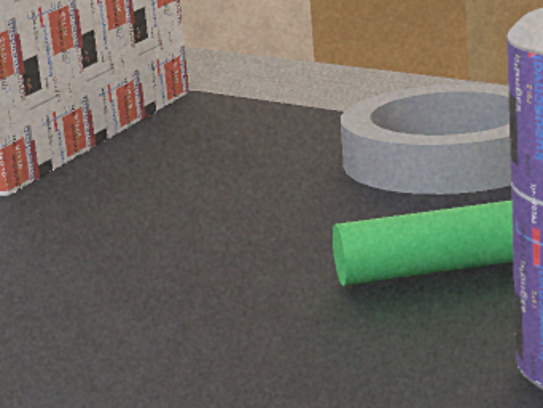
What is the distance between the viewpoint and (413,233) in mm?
590

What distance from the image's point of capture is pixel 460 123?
2.550 feet

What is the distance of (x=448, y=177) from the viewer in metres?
0.69

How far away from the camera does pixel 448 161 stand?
0.69 metres

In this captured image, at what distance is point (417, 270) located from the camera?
1.949 ft

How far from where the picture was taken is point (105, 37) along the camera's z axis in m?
0.82

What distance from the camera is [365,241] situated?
0.59 metres

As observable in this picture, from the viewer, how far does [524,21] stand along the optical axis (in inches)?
18.75

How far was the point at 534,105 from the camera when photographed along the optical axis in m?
0.46
